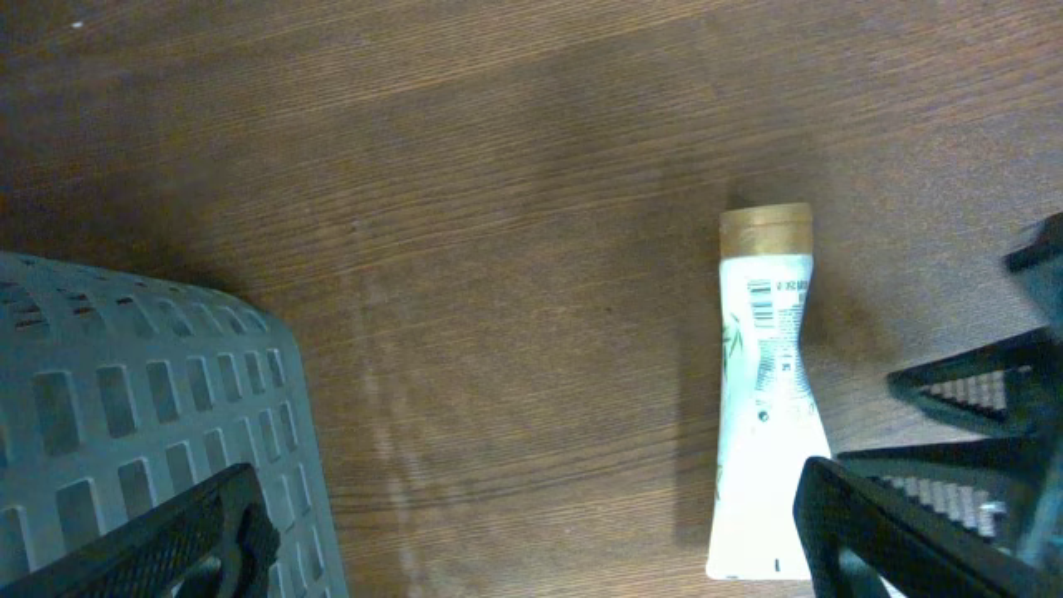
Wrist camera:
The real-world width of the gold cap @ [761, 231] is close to 2.6cm.
